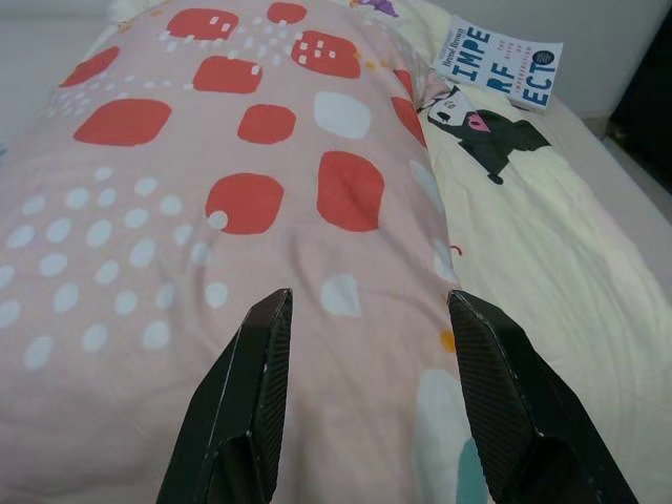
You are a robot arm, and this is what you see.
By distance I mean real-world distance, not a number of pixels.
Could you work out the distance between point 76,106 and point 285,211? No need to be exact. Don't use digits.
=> two hundred eight millimetres
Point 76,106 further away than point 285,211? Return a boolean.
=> true
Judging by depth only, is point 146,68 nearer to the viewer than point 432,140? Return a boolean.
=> true
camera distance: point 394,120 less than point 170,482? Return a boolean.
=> false
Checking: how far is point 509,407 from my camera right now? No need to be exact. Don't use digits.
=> seventy-seven millimetres
